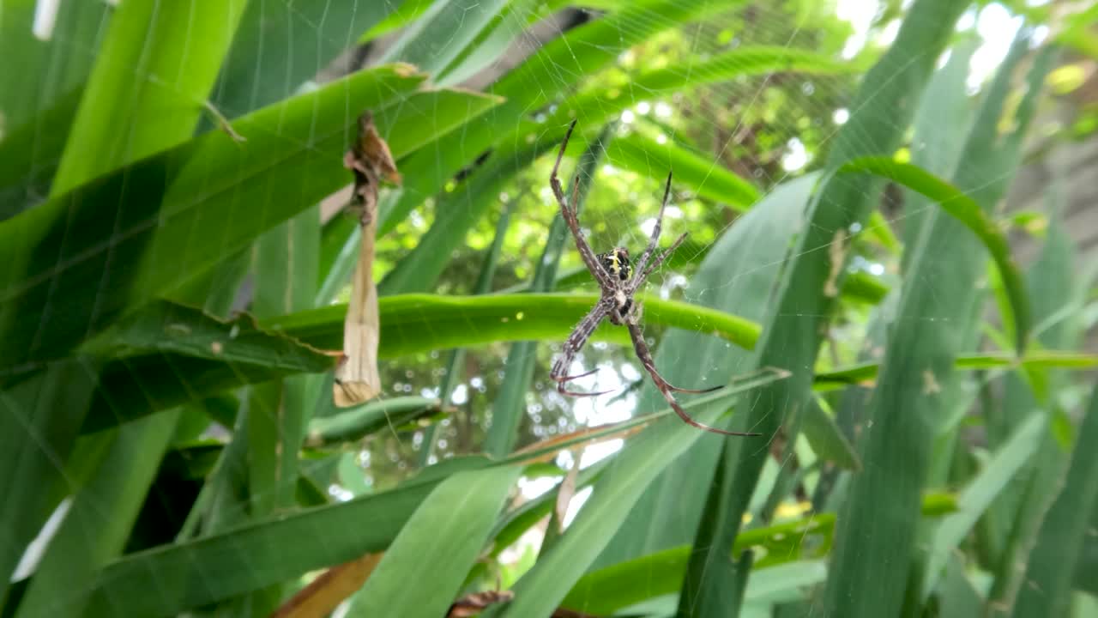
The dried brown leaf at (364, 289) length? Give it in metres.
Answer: It comes to about 0.054 metres.
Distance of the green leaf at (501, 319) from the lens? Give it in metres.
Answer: 0.173 metres.
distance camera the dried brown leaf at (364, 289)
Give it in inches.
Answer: The depth is 6.1 inches.
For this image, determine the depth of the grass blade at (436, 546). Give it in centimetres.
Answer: 13.6 centimetres from the camera.
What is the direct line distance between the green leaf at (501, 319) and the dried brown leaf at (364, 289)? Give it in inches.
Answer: Approximately 1.2 inches.
